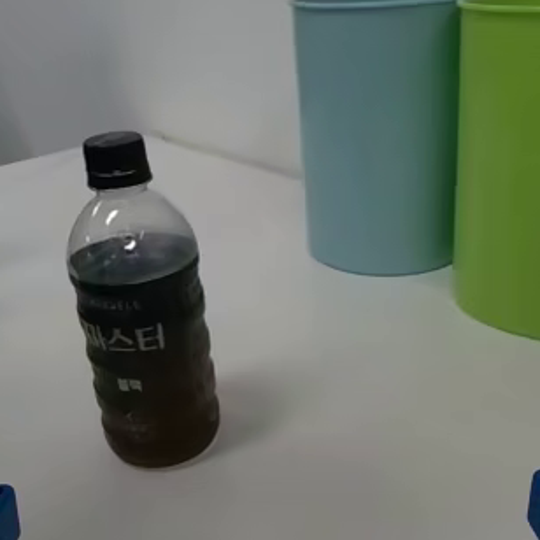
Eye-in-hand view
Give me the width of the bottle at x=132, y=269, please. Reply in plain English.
2.6 inches, roughly.
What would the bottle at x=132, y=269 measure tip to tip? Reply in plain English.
I'd put the bottle at x=132, y=269 at 7.2 inches.
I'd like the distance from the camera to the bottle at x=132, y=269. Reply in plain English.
Estimated at 13.3 inches.
